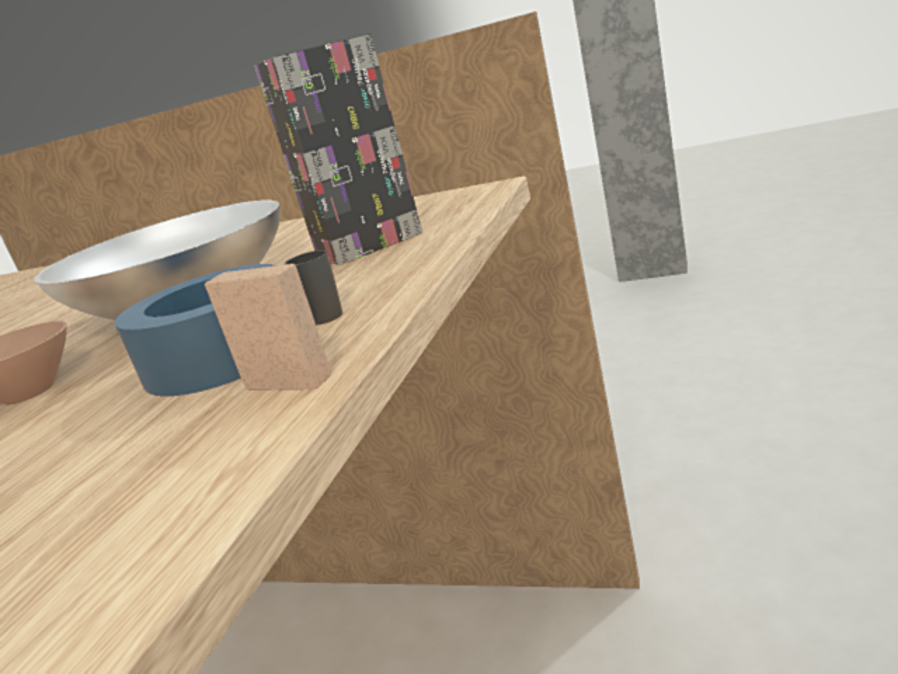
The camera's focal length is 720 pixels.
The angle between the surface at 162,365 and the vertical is 0 degrees.
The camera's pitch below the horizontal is 21 degrees.
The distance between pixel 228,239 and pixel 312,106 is 145 millimetres.
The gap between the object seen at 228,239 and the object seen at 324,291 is 80 millimetres.
